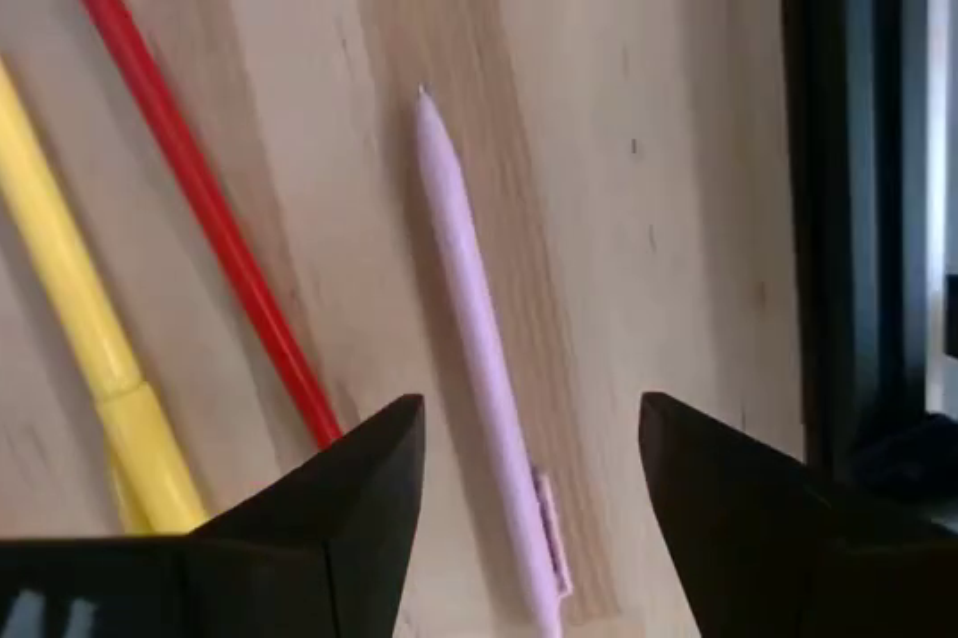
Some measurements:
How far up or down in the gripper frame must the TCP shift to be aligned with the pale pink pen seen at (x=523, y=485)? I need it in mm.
40 millimeters down
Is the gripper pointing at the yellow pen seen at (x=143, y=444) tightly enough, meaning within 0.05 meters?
no
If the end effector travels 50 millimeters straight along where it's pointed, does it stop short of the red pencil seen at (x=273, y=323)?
no
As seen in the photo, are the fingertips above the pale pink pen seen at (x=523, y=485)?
yes
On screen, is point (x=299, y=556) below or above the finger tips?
below
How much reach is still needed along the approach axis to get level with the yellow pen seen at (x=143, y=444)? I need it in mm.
16 millimeters
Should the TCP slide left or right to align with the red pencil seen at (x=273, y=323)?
left
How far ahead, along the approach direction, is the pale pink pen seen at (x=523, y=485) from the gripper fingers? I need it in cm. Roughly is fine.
3 centimeters
